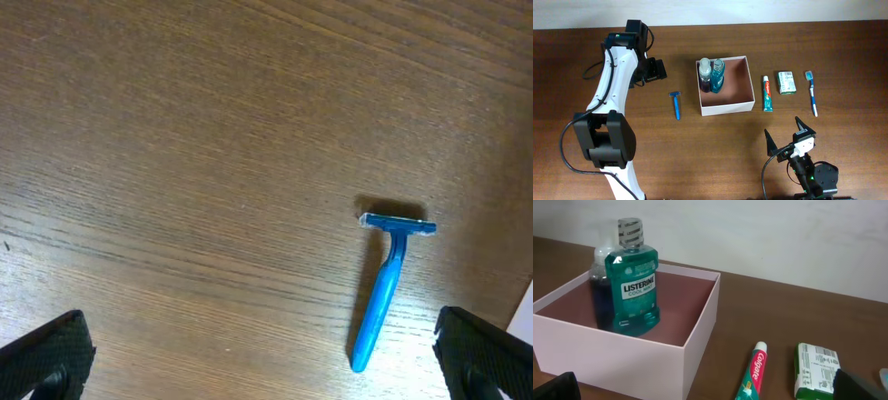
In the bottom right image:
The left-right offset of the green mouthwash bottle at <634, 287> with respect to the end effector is 93 millimetres to the left.
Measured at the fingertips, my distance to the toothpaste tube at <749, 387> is 223 millimetres.
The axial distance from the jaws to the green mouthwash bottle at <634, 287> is 251 millimetres.
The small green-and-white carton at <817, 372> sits 265 millimetres from the gripper's fingertips.
